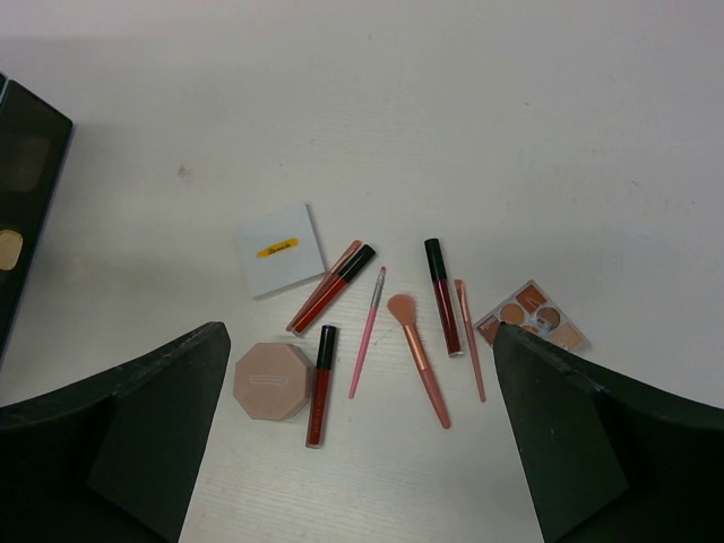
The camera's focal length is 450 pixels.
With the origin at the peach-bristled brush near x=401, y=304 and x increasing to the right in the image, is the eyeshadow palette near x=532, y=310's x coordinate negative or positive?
positive

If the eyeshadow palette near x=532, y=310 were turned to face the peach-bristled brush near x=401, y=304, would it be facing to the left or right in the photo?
left

